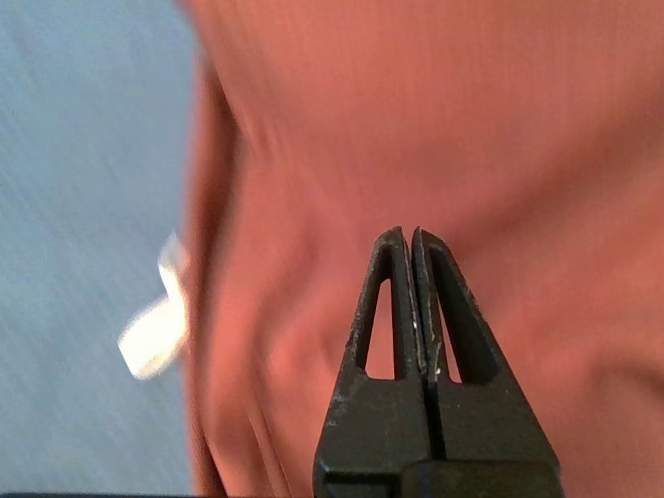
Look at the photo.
<question>From this vantage point, how far off is the brown shorts at pixel <476, 173>? I need it in inches.</question>
<answer>6.5 inches.</answer>
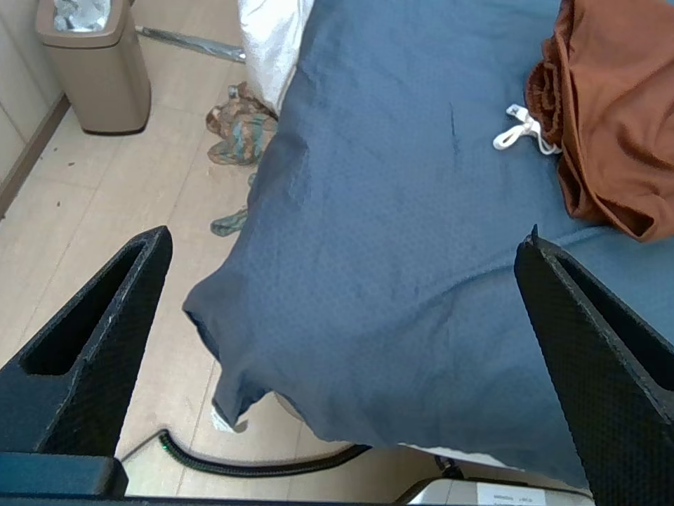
<question>From this vantage point, how far off is point <424, 438>? I need it in inches.</question>
<answer>17.0 inches.</answer>
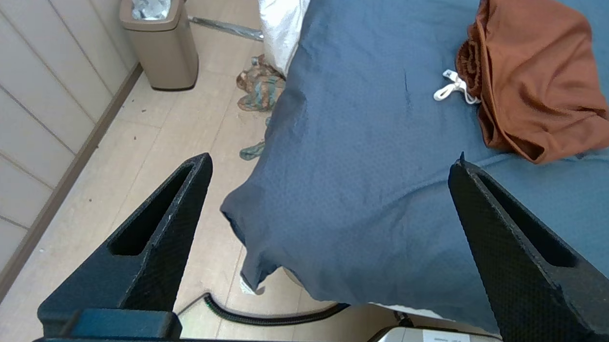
<question>From this vantage point, how far off is point <388, 301>? I need it in inches.</question>
<answer>16.9 inches.</answer>
